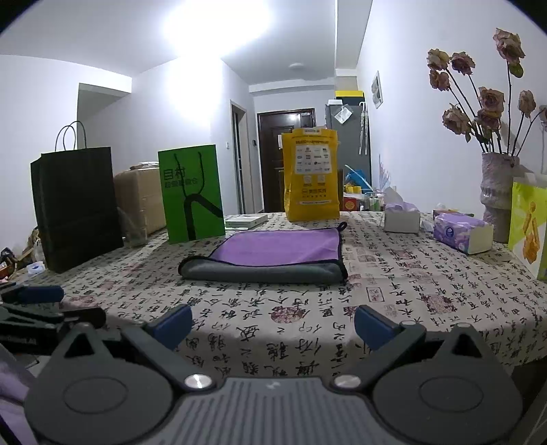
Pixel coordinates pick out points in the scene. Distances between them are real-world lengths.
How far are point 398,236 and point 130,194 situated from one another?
81.9cm

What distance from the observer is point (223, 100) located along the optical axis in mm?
3279

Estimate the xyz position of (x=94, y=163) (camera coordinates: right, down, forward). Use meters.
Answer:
(-0.534, -0.244, 0.581)

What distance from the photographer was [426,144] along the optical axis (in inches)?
47.36

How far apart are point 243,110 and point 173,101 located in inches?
60.82

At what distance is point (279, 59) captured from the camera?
322.8 cm

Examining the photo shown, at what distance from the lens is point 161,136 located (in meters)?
3.028

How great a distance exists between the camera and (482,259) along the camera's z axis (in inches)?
16.00

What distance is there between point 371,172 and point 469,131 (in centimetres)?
282.5

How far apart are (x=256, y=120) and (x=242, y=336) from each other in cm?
530.7

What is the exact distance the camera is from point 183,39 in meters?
2.252

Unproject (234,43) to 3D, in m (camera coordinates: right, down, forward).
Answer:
(-0.553, -2.743, 2.594)

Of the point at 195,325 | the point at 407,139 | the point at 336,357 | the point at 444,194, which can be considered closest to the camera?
the point at 336,357

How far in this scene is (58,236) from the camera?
492mm

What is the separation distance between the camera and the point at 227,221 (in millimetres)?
840

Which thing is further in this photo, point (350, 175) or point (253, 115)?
point (253, 115)

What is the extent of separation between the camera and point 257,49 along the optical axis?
9.368 ft

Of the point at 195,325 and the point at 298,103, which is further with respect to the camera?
the point at 298,103

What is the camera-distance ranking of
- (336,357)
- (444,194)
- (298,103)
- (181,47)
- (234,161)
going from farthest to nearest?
(298,103) > (234,161) > (181,47) > (444,194) > (336,357)

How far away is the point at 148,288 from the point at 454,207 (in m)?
1.218

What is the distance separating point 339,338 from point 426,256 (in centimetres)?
32.7

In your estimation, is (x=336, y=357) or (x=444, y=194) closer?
(x=336, y=357)

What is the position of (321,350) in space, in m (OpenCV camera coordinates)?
(0.050, 0.114, 0.260)
